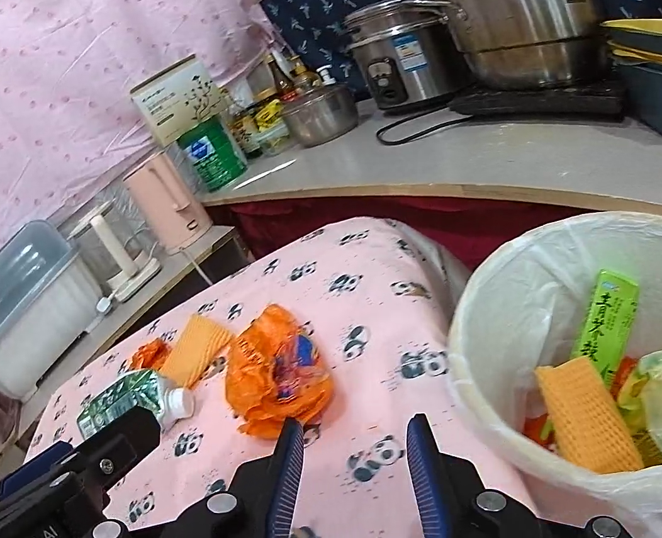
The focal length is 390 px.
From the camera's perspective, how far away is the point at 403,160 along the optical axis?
0.545 m

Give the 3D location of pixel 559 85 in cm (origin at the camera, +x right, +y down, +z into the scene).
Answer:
(31.9, -28.3, 45.4)

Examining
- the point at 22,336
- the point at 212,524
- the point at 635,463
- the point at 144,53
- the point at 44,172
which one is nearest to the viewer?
the point at 212,524

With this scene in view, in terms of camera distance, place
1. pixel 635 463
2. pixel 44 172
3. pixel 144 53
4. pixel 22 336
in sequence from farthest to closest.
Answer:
pixel 144 53 → pixel 44 172 → pixel 22 336 → pixel 635 463

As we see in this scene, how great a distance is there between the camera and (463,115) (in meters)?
0.628

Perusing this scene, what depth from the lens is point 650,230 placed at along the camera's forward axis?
0.248 meters

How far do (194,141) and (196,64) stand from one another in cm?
22.2

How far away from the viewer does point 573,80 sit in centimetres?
44.0

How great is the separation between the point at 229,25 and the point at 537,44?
1025mm

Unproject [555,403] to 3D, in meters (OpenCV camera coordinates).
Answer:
(0.175, 0.099, 0.254)

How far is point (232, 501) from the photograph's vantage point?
71 millimetres

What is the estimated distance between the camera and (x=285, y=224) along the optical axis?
33.29 inches

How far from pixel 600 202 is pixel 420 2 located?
38.2cm

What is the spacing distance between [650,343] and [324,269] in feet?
1.176

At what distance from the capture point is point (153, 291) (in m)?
0.798

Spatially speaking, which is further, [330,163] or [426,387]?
[330,163]

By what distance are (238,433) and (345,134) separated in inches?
28.84

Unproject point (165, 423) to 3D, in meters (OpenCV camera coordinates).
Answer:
(-0.157, 0.137, 0.320)

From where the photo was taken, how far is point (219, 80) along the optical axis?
1159 millimetres

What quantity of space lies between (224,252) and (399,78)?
0.530m

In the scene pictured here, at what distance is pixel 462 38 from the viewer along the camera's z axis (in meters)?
0.506

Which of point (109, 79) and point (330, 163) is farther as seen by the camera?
point (109, 79)

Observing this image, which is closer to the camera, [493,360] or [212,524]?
[212,524]
